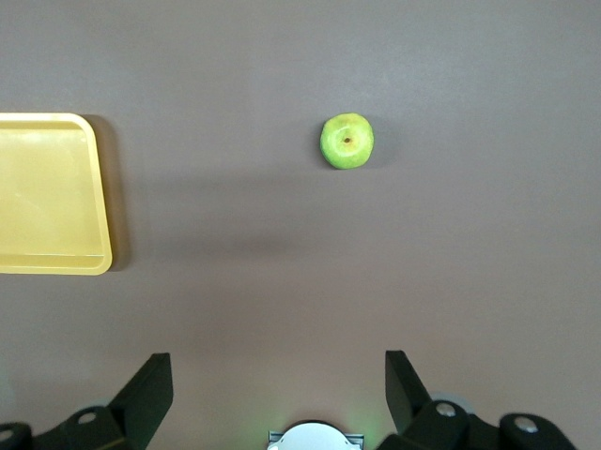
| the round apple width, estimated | 7.1 cm |
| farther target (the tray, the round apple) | the tray |
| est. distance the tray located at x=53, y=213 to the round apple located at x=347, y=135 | 51.1 cm |
